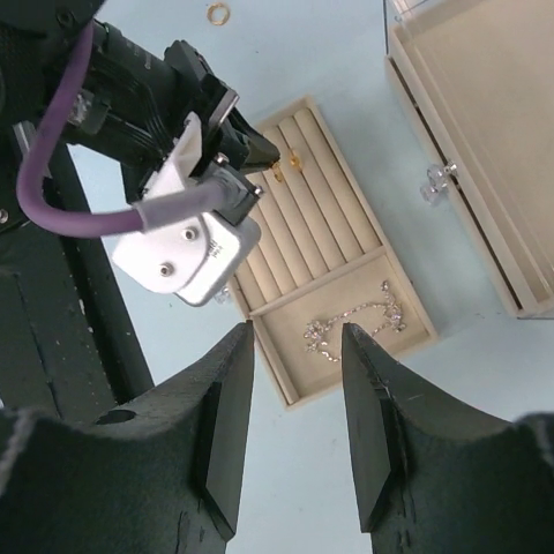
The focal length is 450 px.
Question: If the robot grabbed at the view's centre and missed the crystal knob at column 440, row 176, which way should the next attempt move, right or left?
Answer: Right

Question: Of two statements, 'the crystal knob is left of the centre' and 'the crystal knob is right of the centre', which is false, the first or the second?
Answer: The first

